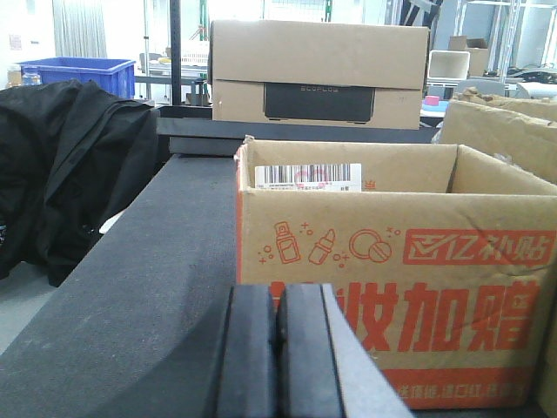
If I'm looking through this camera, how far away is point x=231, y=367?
approximately 2.9 inches
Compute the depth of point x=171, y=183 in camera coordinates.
approximately 32.0 inches
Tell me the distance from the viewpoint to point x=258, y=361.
approximately 2.9 inches
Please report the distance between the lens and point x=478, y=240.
approximately 10.7 inches
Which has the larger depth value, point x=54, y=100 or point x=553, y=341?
point x=54, y=100
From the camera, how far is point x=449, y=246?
approximately 10.7 inches
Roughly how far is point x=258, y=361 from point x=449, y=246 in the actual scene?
approximately 9.0 inches
